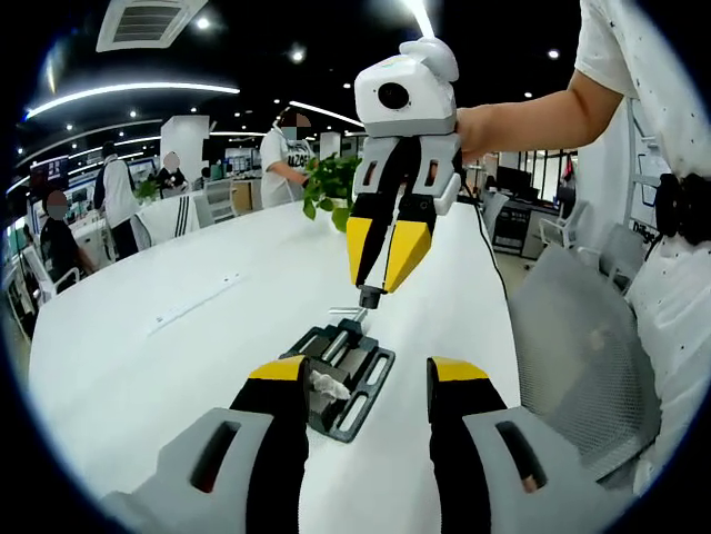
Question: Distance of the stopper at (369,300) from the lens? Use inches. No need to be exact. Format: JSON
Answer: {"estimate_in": 6}

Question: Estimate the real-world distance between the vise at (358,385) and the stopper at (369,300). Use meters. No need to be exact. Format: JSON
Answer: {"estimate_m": 0.16}

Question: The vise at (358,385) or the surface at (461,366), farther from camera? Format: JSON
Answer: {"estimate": "vise at (358,385)"}

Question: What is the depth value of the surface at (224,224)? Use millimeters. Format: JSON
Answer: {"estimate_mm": 998}

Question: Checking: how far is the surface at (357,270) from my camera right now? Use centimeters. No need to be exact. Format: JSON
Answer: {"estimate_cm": 16}

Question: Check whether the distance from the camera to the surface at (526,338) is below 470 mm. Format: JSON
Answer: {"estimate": true}

